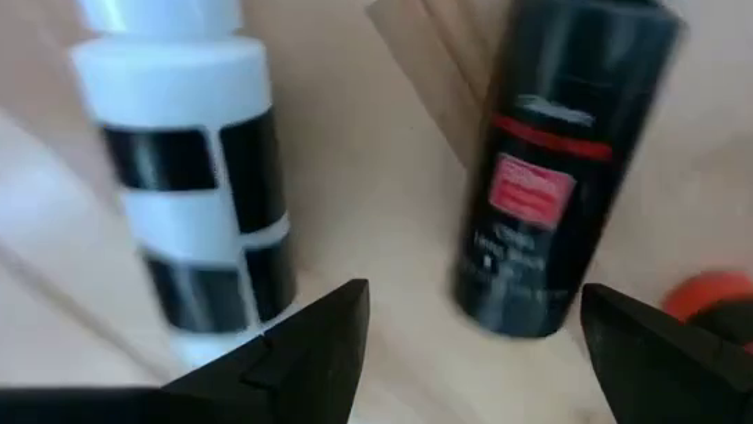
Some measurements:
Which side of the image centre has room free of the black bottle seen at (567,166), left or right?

left

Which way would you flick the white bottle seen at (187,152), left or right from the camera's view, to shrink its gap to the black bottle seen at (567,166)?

right

